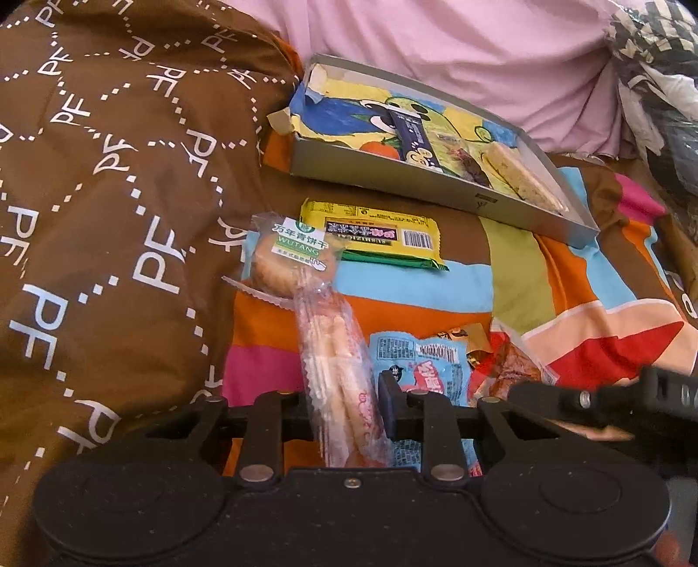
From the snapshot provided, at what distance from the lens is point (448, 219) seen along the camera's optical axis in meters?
0.27

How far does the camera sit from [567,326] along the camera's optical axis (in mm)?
259

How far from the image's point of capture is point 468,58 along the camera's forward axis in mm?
354

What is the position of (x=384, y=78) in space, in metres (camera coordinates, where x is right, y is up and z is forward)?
(0.044, 0.306, 0.373)

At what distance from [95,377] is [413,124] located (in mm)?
371

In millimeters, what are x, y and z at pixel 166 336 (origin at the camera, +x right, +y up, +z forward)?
(-86, -17, 133)

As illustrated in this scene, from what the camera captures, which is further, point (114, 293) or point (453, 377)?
point (453, 377)

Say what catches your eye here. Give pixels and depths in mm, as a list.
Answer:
- brown patterned blanket (109,195): 120 mm
- grey shallow box (435,183): 244 mm
- yellow packet (379,236): 228 mm
- round biscuit packet (289,261): 167 mm
- pink cloth (480,52): 350 mm
- striped colourful bedsheet (515,278): 260 mm

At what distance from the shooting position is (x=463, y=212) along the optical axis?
27.6 centimetres

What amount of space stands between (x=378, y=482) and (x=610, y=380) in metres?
0.29

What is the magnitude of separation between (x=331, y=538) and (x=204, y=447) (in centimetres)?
4.1

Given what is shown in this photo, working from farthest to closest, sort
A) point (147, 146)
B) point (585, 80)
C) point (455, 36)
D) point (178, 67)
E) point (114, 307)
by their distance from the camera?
point (585, 80)
point (455, 36)
point (178, 67)
point (147, 146)
point (114, 307)

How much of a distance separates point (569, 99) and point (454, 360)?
1.879 feet

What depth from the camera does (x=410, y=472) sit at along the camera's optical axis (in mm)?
60

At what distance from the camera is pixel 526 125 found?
0.43m

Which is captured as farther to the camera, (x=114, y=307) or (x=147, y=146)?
(x=147, y=146)

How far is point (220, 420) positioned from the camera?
0.275ft

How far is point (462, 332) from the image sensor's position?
216 mm
